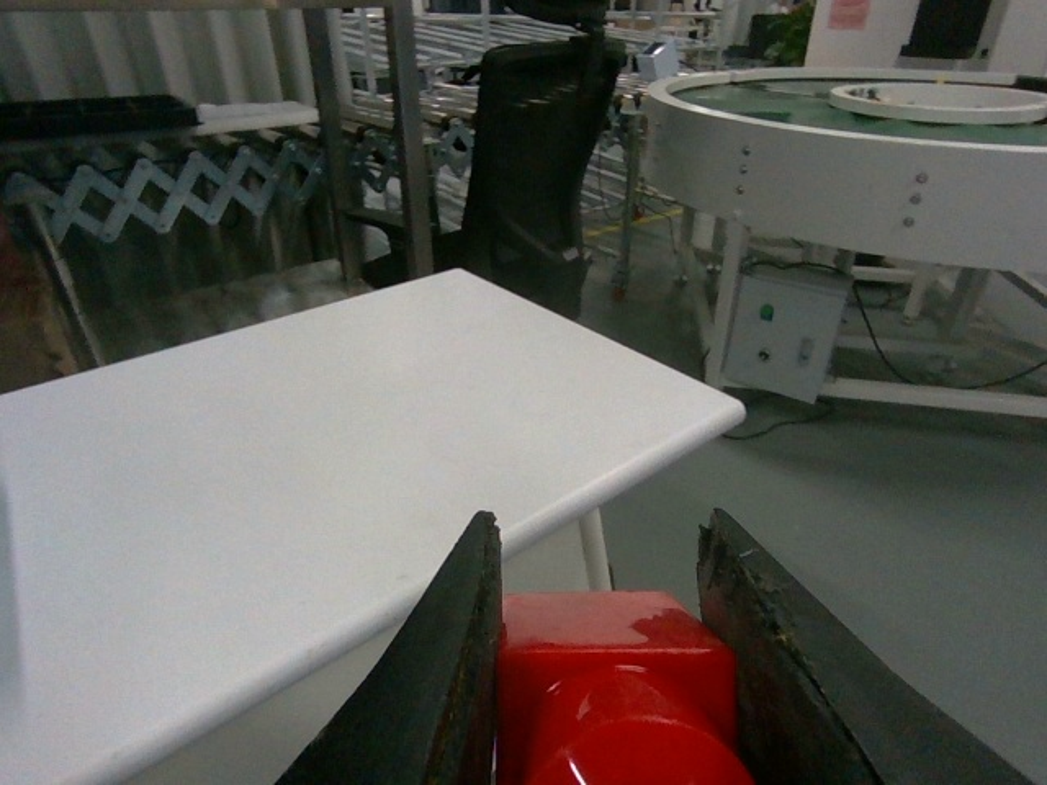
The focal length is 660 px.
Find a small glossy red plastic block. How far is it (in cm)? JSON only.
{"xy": [615, 686], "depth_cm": 7.6}
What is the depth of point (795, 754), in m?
0.066
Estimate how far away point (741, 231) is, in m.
1.614
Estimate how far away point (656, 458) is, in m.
0.564
